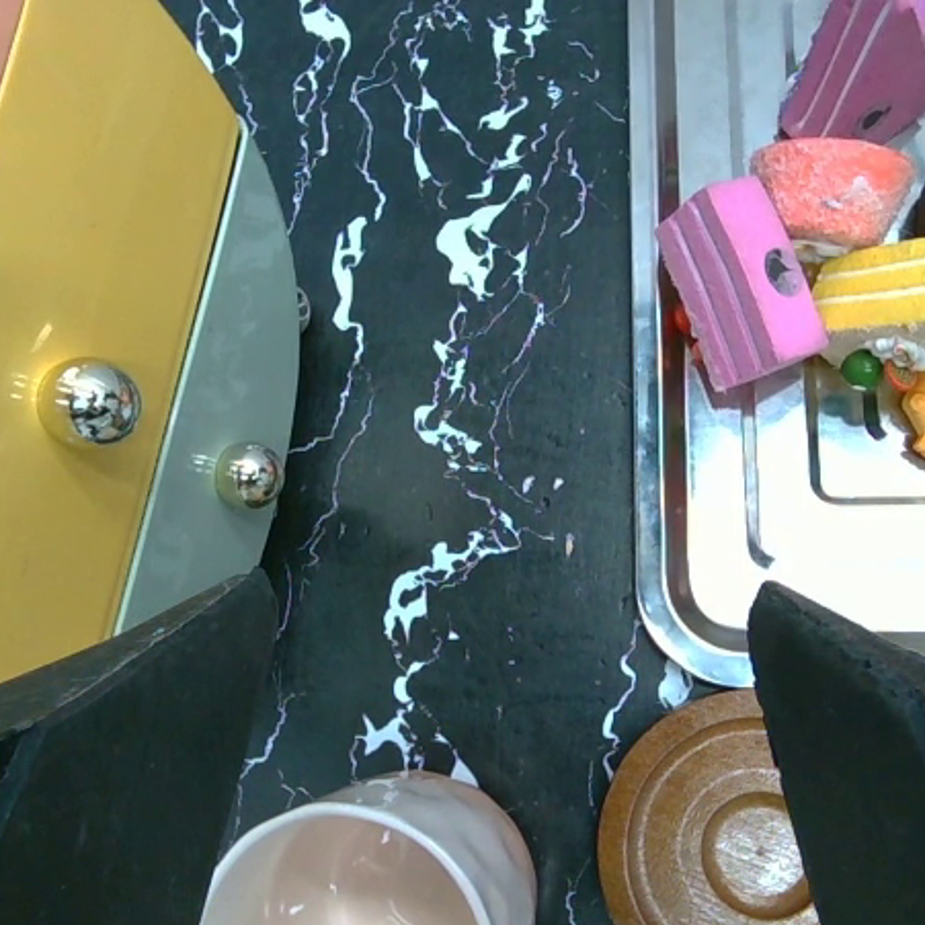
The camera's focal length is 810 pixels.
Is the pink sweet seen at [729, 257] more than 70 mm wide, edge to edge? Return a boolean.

False

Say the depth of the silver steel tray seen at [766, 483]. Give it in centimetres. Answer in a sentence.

Seen from the camera, the silver steel tray seen at [766, 483] lies at a depth of 29.7 cm.

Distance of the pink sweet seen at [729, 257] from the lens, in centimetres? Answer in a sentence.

Measured from the camera, the pink sweet seen at [729, 257] is 26.8 cm away.

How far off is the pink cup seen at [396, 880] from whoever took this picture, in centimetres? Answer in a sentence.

The pink cup seen at [396, 880] is at a depth of 28.7 cm.

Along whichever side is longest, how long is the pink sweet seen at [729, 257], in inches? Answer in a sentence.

The length of the pink sweet seen at [729, 257] is about 2.5 in.

